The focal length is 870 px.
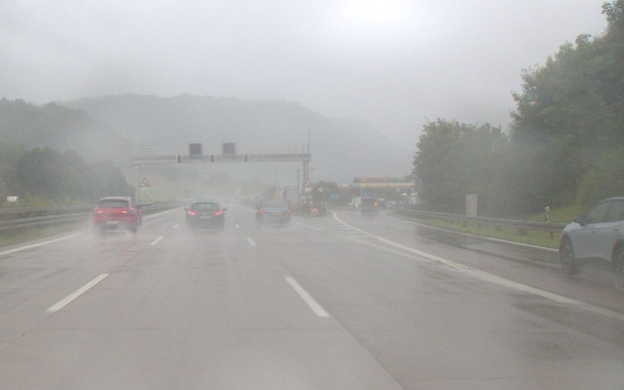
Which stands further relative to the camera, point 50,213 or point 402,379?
point 50,213

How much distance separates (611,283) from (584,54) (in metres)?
32.3

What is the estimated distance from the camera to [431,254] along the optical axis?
2556cm

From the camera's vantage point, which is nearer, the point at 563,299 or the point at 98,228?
the point at 563,299

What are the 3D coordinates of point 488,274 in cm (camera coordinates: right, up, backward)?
(380, -164, -1924)

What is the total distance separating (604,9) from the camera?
42710 millimetres

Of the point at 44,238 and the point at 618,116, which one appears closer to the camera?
the point at 44,238

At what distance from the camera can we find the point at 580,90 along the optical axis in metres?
51.7

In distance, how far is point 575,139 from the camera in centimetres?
4787

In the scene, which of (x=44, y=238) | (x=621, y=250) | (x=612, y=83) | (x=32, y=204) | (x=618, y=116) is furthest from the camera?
(x=612, y=83)

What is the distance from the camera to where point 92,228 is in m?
35.3

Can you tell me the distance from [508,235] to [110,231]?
16548mm

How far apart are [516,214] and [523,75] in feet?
27.5

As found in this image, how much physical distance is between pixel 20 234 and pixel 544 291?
20.5 metres

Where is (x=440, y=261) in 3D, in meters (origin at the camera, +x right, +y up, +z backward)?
(3.38, -1.68, -23.41)

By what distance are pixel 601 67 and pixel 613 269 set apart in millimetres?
34088

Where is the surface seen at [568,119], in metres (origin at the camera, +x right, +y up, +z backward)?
(14.66, 4.15, -51.52)

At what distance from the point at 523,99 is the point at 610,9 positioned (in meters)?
12.2

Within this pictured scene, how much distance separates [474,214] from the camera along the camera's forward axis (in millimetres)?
59135

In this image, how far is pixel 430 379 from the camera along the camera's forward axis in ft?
26.3

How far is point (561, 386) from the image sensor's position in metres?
7.68

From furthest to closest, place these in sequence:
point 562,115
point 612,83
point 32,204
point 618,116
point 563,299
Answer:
point 612,83, point 562,115, point 618,116, point 32,204, point 563,299

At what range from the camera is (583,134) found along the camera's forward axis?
46.5m
